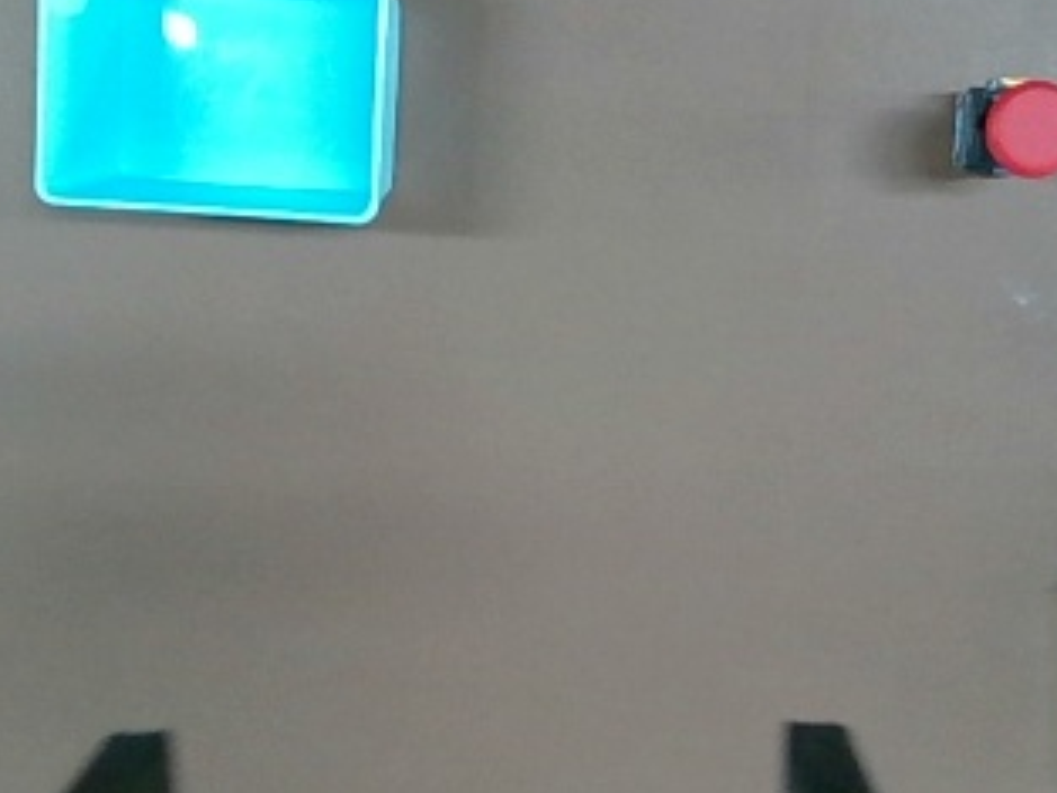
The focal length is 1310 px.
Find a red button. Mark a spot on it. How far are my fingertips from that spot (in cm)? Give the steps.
Where the fingertips would meet: at (482, 778), depth ≈ 16.4 cm
Red button: at (1038, 119), depth ≈ 51.5 cm
Ahead = object depth − fingertip depth = 51.5 − 16.4 = 35.1 cm
Right of the fingertips ≈ 19.7 cm
Down from the fingertips ≈ -12.7 cm
Straight-line distance = √(ahead² + right² + down²) = √(35.1² + 19.7² + (-12.7)²) = 42.2 cm
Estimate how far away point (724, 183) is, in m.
0.600
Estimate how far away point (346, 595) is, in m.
0.627
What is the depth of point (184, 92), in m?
0.602
